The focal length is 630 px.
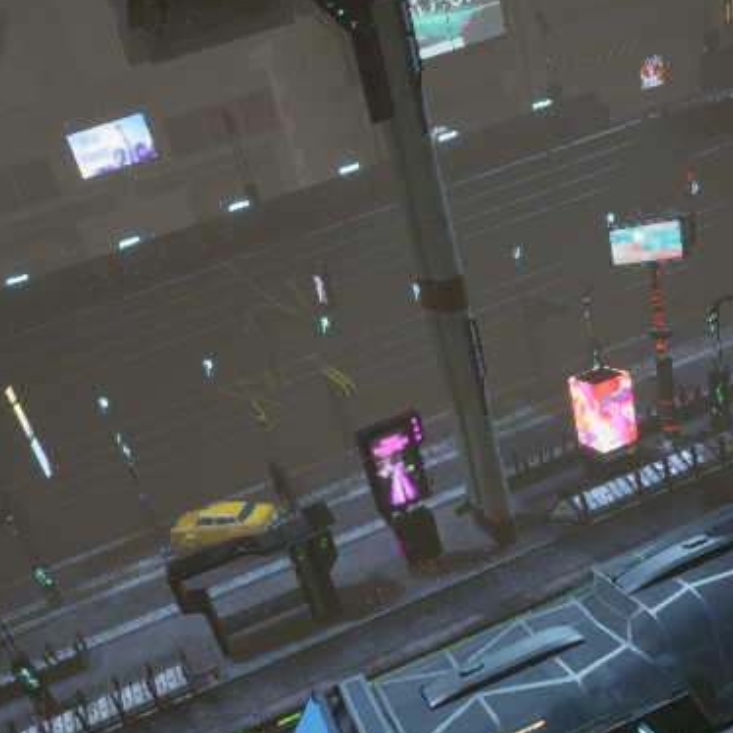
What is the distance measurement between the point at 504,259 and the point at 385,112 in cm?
1866

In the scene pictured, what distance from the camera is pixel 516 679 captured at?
44.6ft

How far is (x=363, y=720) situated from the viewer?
11278 mm

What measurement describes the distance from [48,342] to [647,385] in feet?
98.6

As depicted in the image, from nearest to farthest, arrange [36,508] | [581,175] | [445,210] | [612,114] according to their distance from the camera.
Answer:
[445,210] < [36,508] < [581,175] < [612,114]

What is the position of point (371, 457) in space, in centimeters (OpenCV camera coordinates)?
(8, 323, 2161)

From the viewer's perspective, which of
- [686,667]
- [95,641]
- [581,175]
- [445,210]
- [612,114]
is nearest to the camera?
[686,667]

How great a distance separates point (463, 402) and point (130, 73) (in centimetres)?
3378

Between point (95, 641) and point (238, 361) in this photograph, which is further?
point (238, 361)

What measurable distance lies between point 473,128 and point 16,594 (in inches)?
1608

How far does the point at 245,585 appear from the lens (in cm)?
2504

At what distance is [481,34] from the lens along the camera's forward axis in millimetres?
44896

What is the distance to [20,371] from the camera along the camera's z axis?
29050mm

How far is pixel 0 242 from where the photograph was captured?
40921 millimetres

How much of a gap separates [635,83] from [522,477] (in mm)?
36045

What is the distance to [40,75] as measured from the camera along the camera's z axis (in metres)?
40.3

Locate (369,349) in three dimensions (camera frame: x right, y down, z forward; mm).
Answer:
(-20, -755, 35269)

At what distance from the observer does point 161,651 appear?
72.4 ft

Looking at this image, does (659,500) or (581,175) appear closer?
(659,500)

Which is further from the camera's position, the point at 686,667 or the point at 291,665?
the point at 291,665

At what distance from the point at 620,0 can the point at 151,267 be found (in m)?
39.6

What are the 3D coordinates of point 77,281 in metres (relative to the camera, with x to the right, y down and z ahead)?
(-14.32, -4.12, 30.04)

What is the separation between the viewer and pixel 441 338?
22.3 metres
